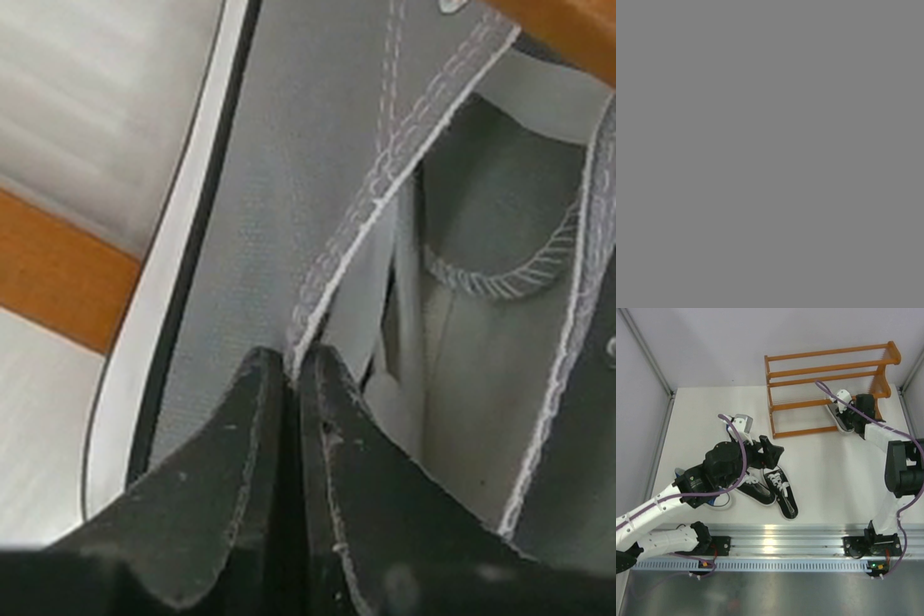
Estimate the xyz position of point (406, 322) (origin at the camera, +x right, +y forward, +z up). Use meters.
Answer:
(0.018, 0.179, -0.002)

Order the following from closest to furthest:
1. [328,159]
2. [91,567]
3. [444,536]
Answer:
[91,567], [444,536], [328,159]

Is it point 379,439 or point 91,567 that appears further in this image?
point 379,439

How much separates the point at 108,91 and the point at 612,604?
0.191m

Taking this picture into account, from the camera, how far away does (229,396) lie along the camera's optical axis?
0.123 metres

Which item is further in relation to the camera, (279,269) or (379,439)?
(279,269)

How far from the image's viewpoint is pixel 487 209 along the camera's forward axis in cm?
17.5

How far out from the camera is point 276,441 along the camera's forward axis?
0.109m

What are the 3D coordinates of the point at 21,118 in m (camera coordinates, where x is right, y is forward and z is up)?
(-0.060, 0.203, 0.039)

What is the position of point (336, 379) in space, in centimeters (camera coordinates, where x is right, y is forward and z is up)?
(0.4, 13.0, -0.9)

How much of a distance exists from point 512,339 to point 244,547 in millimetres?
99

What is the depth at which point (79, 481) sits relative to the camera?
0.212m

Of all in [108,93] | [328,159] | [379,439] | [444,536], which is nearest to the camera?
[444,536]

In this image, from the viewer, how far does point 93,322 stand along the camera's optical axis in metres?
0.192

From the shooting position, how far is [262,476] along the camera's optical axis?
0.318ft

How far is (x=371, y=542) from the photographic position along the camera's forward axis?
8.1cm

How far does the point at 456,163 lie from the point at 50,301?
0.081m

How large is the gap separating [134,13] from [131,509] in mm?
146

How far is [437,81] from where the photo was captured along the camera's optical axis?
0.430 feet

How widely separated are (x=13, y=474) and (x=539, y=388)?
0.112 meters

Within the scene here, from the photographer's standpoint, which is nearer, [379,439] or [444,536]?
[444,536]

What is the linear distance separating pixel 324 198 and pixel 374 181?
0.034ft

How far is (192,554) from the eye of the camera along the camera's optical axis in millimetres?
78
